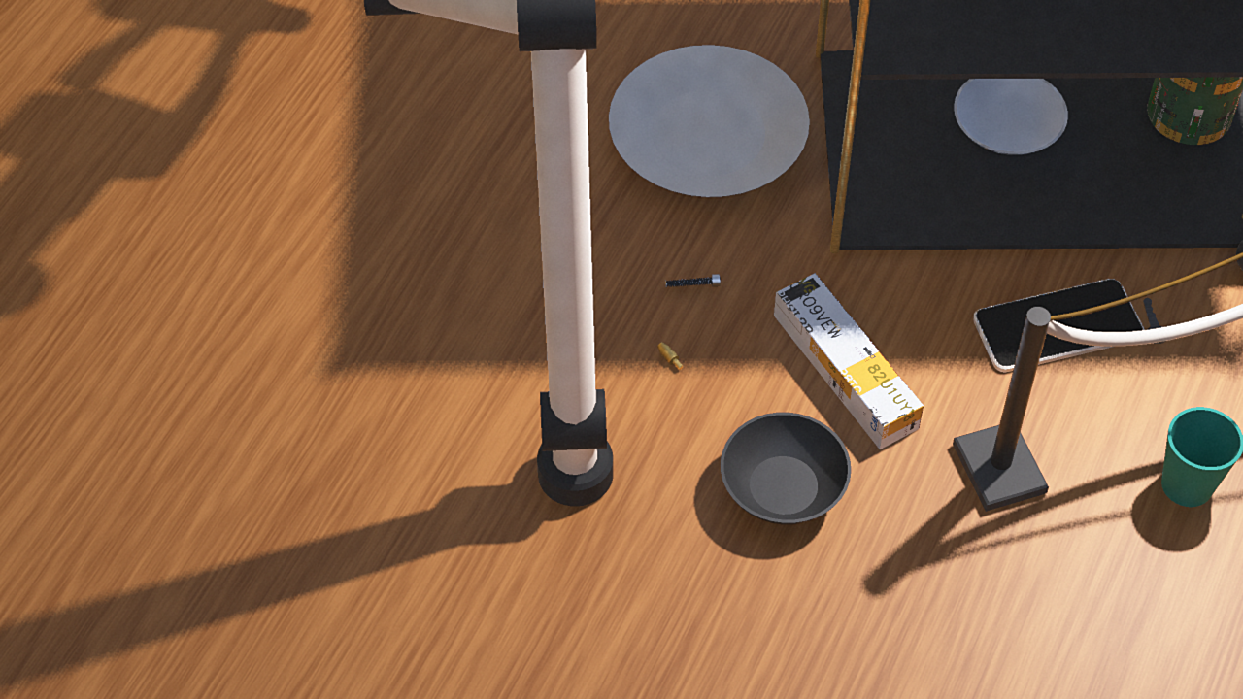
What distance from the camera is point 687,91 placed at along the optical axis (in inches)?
89.28

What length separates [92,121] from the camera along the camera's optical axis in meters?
2.25

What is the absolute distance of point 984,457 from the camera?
1995mm

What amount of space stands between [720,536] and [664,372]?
18.6 centimetres

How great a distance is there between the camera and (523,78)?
2286 mm

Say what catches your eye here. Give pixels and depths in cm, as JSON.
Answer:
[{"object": "phone", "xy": [1011, 316], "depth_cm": 209.4}, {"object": "bowl", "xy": [786, 468], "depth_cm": 200.2}]

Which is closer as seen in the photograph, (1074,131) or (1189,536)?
(1189,536)

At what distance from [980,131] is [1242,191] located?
0.27 meters

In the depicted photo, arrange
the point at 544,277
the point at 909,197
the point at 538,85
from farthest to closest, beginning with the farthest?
the point at 909,197 → the point at 544,277 → the point at 538,85

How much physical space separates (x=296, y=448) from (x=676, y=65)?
584 millimetres

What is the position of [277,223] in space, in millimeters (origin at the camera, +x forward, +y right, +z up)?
(2175, -343, 125)

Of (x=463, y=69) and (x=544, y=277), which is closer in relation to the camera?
(x=544, y=277)

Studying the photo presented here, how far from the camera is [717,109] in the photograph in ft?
7.39

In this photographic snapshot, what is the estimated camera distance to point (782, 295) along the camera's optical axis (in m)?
2.07

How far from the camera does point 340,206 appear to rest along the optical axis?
218.7 centimetres

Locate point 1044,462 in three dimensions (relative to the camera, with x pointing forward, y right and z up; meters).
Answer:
(2.009, 0.390, -0.104)

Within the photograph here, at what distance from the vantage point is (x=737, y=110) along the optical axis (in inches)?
88.71

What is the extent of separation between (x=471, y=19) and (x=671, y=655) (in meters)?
0.58
